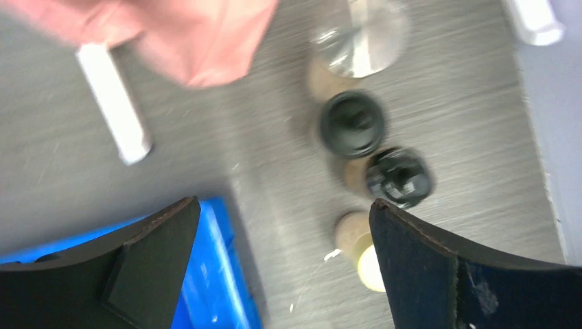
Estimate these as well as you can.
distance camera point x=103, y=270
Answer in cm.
approximately 7.4 cm
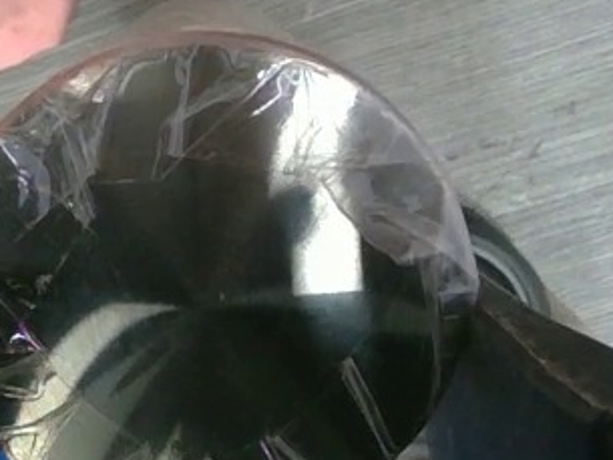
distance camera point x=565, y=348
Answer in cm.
approximately 10.1 cm
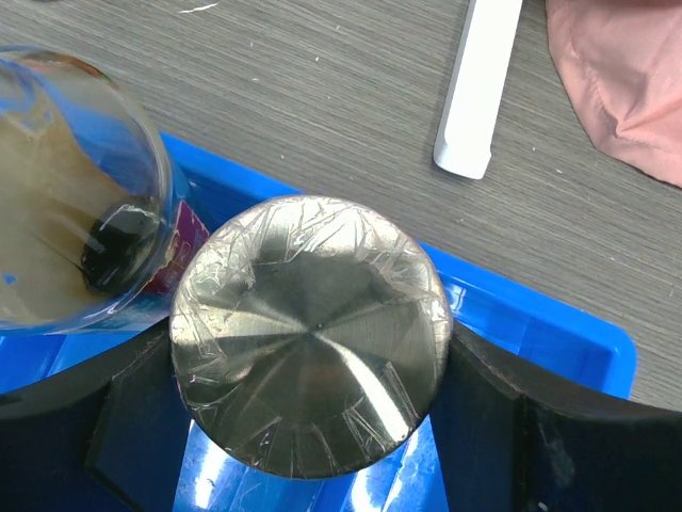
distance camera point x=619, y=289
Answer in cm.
approximately 29.7 cm
